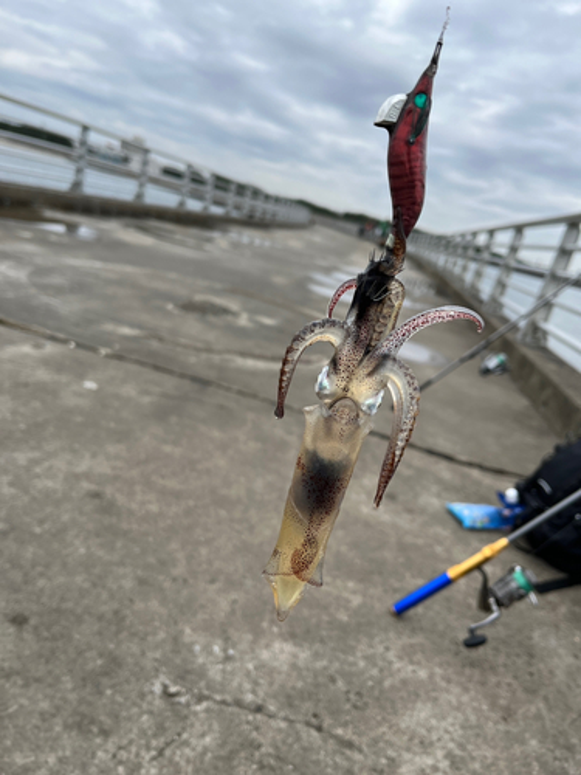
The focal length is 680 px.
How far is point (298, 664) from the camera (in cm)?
79.6
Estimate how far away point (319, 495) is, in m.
0.37
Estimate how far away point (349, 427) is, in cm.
35.4
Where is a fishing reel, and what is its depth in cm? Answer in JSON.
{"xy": [501, 599], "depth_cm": 85.7}
